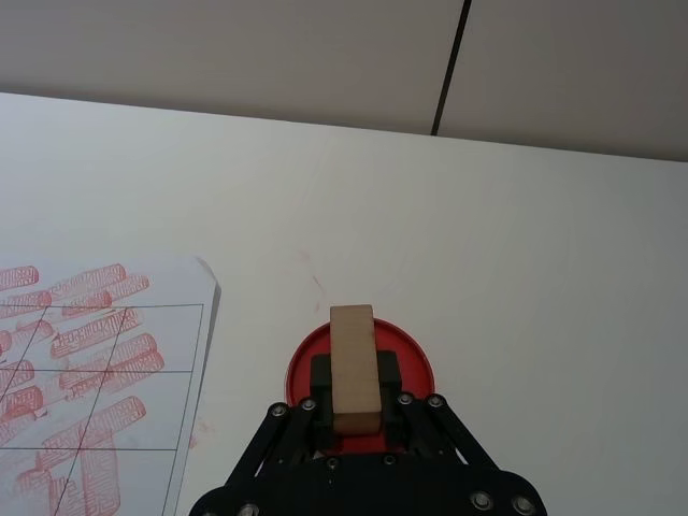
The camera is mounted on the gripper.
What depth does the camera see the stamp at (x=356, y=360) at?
About 0.159 m
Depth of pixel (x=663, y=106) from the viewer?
About 0.307 m
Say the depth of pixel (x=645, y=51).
About 0.281 m
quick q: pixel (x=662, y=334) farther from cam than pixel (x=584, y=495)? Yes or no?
Yes
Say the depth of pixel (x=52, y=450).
About 0.180 m
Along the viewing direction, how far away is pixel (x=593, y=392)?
About 0.217 m
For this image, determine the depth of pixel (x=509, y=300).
About 0.250 m
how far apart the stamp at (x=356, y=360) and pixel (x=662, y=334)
About 0.195 m
